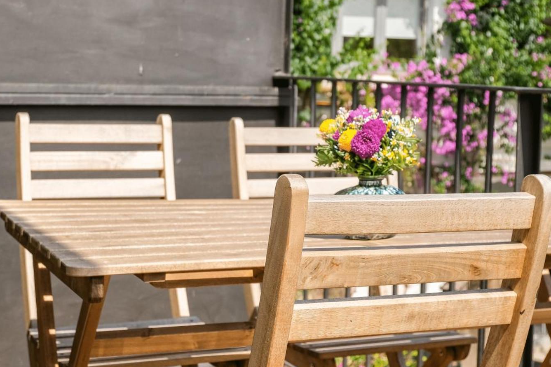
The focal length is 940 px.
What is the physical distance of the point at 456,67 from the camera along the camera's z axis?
435 inches

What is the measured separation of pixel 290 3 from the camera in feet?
13.8

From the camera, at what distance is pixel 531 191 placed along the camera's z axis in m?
1.52

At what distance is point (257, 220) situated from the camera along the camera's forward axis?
8.11ft

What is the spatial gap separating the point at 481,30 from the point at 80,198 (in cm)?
947

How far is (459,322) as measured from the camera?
153 centimetres

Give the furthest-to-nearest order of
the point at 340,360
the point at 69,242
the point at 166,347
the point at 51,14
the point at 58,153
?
the point at 340,360
the point at 51,14
the point at 58,153
the point at 166,347
the point at 69,242

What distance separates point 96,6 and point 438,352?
1.99 m

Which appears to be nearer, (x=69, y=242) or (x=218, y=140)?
(x=69, y=242)

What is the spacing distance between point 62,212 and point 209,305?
5.75 ft

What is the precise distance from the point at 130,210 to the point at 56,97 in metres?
1.22

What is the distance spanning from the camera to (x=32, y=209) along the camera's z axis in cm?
251

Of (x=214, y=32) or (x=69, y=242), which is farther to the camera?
(x=214, y=32)

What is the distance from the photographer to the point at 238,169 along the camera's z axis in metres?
3.15

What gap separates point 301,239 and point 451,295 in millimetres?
325

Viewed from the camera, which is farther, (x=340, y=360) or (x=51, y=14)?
(x=340, y=360)

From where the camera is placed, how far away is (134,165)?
305 cm

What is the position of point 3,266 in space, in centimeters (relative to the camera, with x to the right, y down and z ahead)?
(-104, 32, 360)

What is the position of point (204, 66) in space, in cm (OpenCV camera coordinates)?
(-30, -50, 399)

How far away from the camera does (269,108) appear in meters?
4.19

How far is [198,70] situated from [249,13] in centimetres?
36

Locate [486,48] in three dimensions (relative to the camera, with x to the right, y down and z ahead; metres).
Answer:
(2.52, -1.62, 11.22)

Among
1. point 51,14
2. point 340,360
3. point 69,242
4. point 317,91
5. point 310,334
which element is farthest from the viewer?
point 317,91
